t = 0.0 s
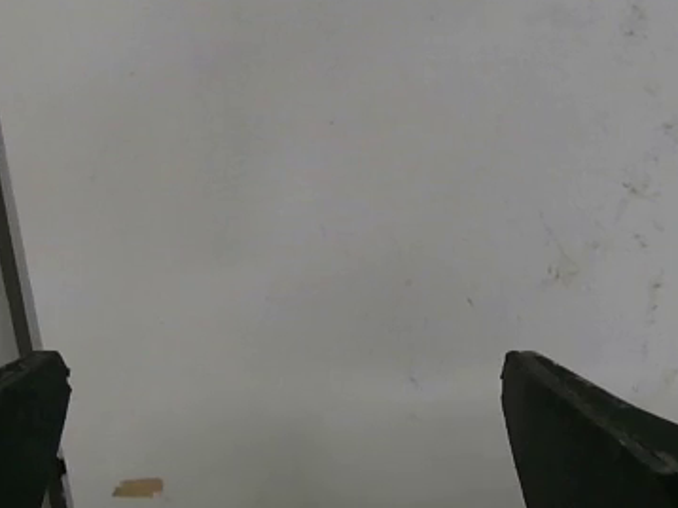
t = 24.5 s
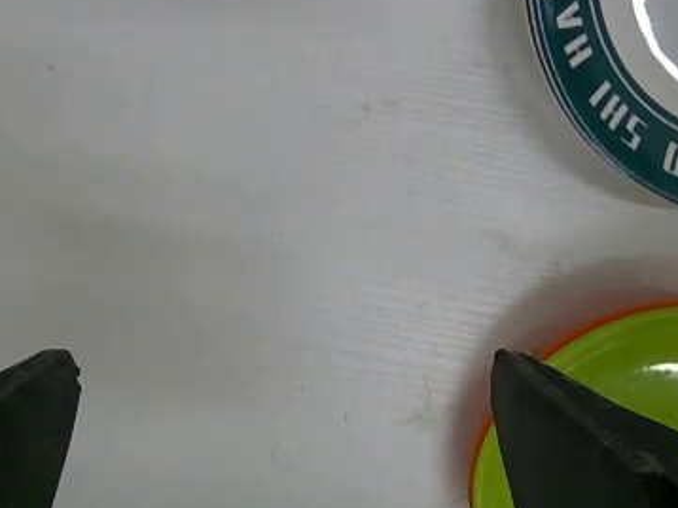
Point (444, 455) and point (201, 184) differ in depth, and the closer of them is point (201, 184).
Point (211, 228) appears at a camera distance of 0.274m.
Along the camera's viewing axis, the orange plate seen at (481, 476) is 0.303m out.
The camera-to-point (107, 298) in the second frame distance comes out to 0.280m.
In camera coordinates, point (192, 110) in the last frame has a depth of 0.260m.
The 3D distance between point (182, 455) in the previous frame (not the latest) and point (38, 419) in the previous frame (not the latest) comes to 0.192m.
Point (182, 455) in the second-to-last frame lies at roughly 0.313m from the camera.
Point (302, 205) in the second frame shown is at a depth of 0.273m.
